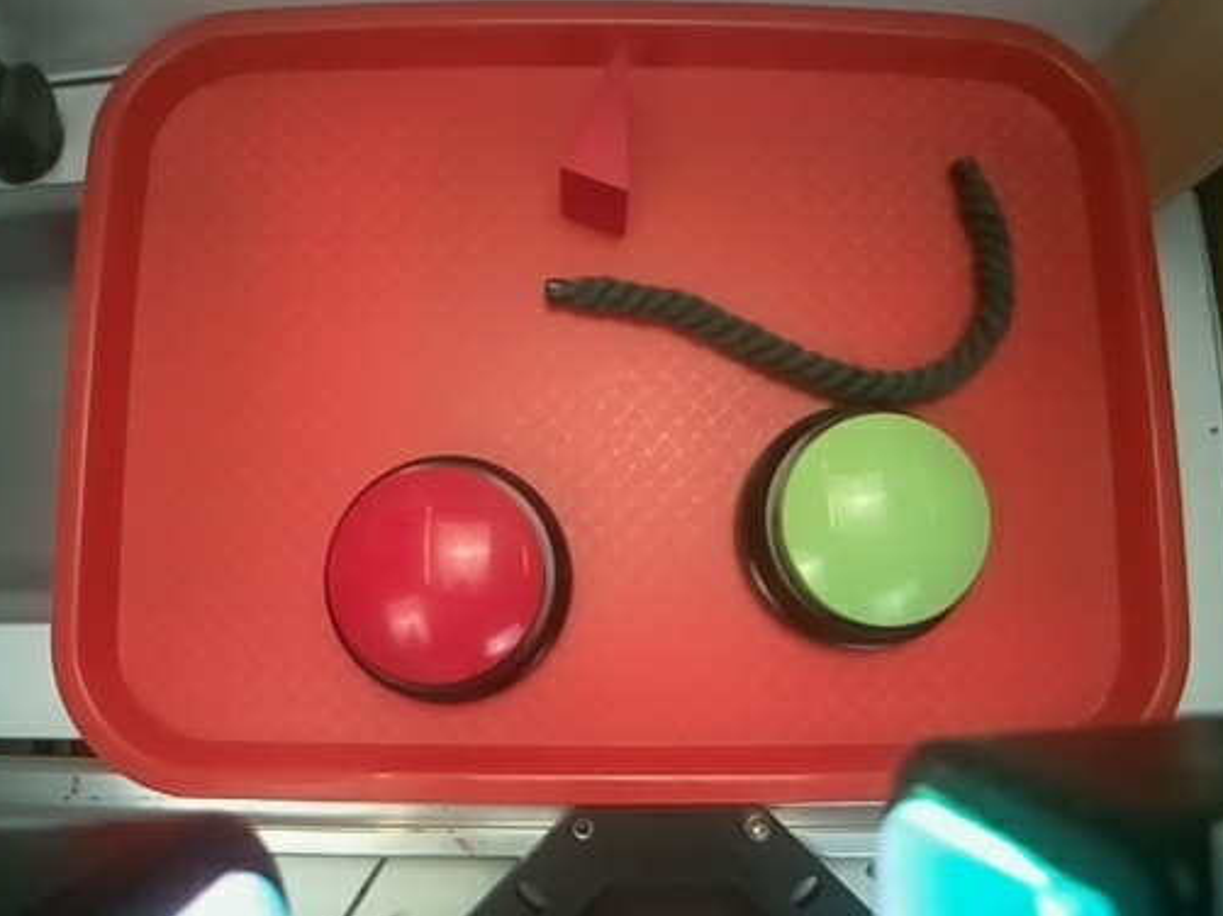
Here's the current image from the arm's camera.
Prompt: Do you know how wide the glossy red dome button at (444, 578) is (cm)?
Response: The glossy red dome button at (444, 578) measures 8.1 centimetres across.

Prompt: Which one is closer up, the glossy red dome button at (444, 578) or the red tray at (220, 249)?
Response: The nearer to the camera, of the glossy red dome button at (444, 578) and the red tray at (220, 249), is the glossy red dome button.

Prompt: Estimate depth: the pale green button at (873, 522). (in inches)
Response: The range from the camera to the pale green button at (873, 522) is 10.3 inches.

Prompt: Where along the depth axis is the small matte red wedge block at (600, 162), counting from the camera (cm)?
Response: The small matte red wedge block at (600, 162) has a depth from the camera of 28.1 centimetres.

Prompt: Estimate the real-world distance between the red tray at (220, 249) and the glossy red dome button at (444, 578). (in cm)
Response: distance from the red tray at (220, 249) to the glossy red dome button at (444, 578) is roughly 16.5 centimetres

